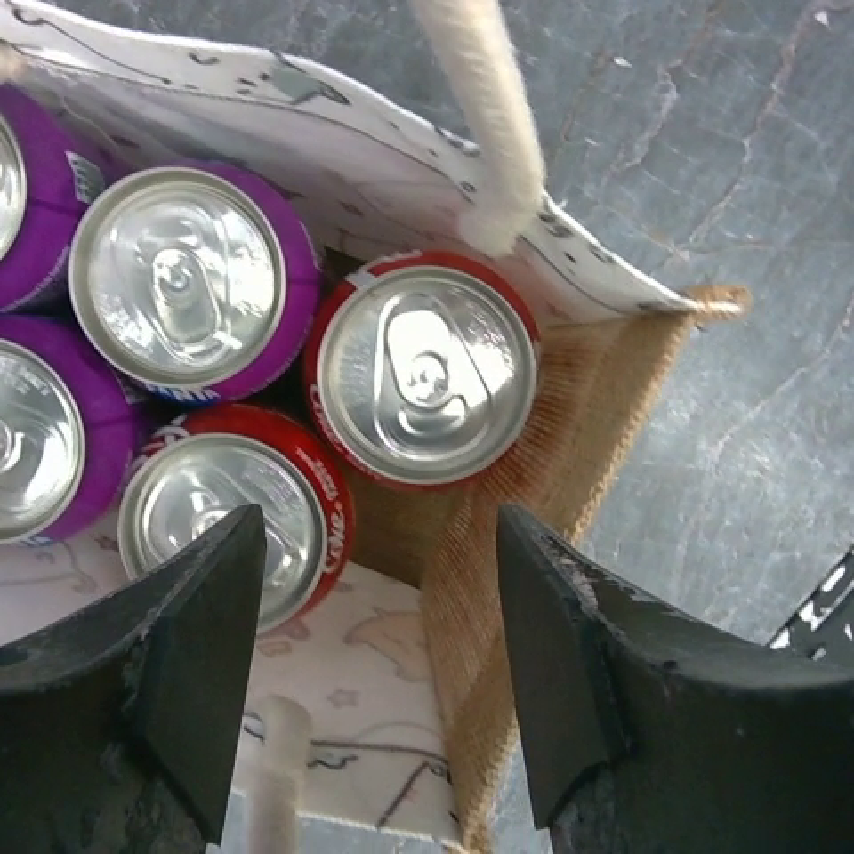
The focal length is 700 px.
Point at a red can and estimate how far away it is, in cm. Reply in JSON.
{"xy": [422, 351], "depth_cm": 17.2}
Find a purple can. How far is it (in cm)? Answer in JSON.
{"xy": [193, 265], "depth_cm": 17.1}
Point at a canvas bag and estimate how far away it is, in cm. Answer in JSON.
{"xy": [616, 328], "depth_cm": 16.1}
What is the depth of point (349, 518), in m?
0.190
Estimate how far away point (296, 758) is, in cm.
15.5
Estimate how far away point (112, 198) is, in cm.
17.0
